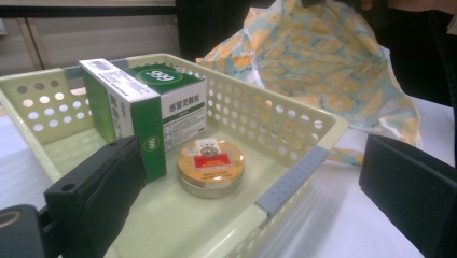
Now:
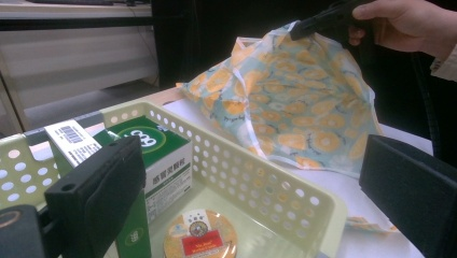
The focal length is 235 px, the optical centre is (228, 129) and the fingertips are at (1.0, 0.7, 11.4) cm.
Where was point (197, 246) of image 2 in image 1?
[207, 162]
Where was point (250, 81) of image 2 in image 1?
[257, 37]
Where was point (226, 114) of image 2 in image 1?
[235, 68]
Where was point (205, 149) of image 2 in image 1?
[218, 92]
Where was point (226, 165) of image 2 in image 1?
[237, 103]
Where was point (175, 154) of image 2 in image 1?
[190, 88]
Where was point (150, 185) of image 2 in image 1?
[167, 111]
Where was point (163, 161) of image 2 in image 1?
[179, 91]
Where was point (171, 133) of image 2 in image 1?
[188, 75]
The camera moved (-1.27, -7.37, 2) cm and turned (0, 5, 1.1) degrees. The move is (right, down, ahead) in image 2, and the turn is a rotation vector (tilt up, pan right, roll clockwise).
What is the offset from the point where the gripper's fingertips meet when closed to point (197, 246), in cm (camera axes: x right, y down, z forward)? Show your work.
Same point in image 1: (207, 162)
Lens distortion: small
Without the rotation = (207, 162) rotated by (0, -5, -1.1) degrees = (187, 163)
Shift in y = 163 − 246 = -83 px
Pixels from centre = 163 − 129 = 34 px
Depth = (focal length × move down − pixels from centre × move ahead) / shift = (235 × (-7.37) − 34 × 2) / (-83) = (-1731.95 − 68) / (-83) = -1799.95 / (-83) = 21.7 cm
Right of the camera ≈ -2.9 cm
Down from the camera ≈ 11.0 cm
From the fingertips = (right, down, depth) − fingertips = (-2.9, 11.0, 21.7) − (1.0, 0.7, 11.4) = (-3.9, 10.3, 10.3) cm
If I closed now, would that point be between the fingertips? no
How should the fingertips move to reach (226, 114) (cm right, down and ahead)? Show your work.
Same point in image 1: (235, 68)
Lens distortion: small
Without the rotation = (235, 68) rotated by (0, -5, -1.1) degrees = (213, 68)
Shift in y = 68 − 114 = -46 px
Pixels from centre = 68 − 129 = -61 px
Depth = (focal length × move down − pixels from centre × move ahead) / shift = (235 × (-7.37) − (-61) × 2) / (-46) = (-1731.95 − (-122)) / (-46) = -1609.95 / (-46) = 35.0 cm
Right of the camera = (x − centre x) × depth / focal length = (226 − 228) × 35.0 / 235 = -0.3 cm
Down from the camera = (y − centre y) × depth / focal length = (114 − 129) × 35.0 / 235 = -2.2 cm
From the fingertips = (right, down, depth) − fingertips = (-0.3, -2.2, 35.0) − (1.0, 0.7, 11.4) = (-1.3, -2.9, 23.6) cm
If I closed now, would that point be between the fingertips? no
